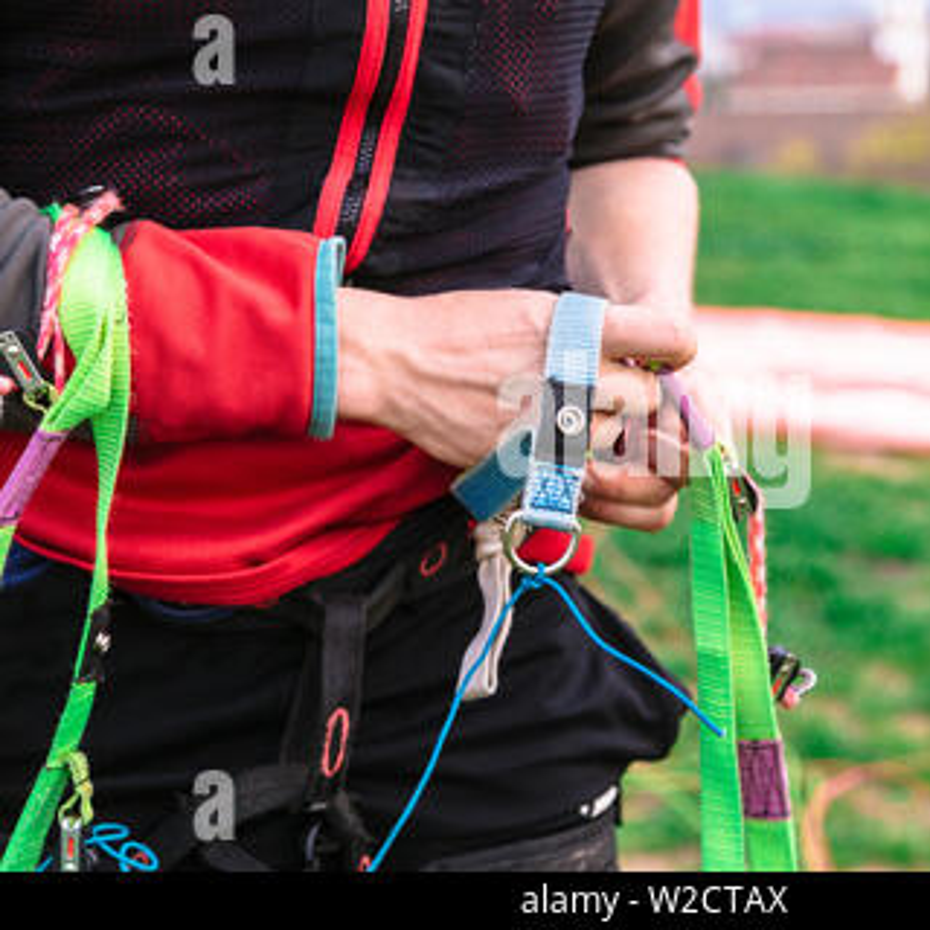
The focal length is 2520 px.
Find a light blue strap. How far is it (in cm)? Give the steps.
Pixel: (565, 414)
Edge pixels: (547, 527), (582, 294)
Span in pixels = sqrt((582 - 547)^2 + (527 - 294)^2) = 236 px
True span: about 12.0 cm
Distance from the camera = focal length * true span / span in pixels = 2520 * 12.0 / 236 = 128.1 cm
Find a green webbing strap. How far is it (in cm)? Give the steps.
Pixel: (733, 696)
Edge pixels: (710, 449), (754, 870)
Span in pixels = sqrt((754 - 710)^2 + (870 - 449)^2) = 423 px
True span: about 22.0 cm
Distance from the camera = focal length * true span / span in pixels = 2520 * 22.0 / 423 = 131.1 cm
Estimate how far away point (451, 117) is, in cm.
136.1
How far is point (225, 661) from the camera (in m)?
1.42
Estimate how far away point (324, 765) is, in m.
1.43
